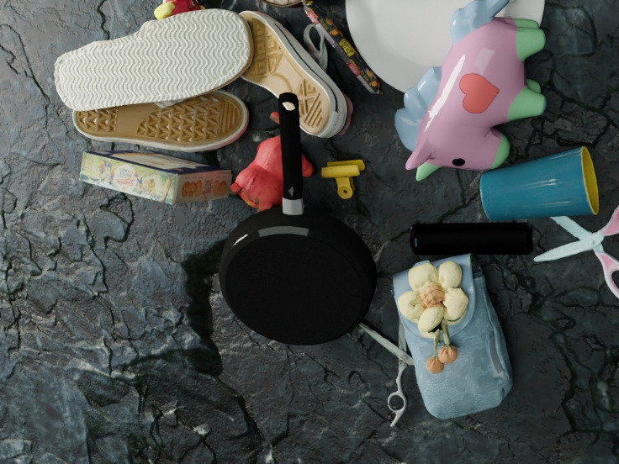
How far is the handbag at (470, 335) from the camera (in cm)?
92.2
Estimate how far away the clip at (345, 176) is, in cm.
99.7
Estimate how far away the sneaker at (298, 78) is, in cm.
97.5
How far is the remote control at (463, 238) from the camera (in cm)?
95.1
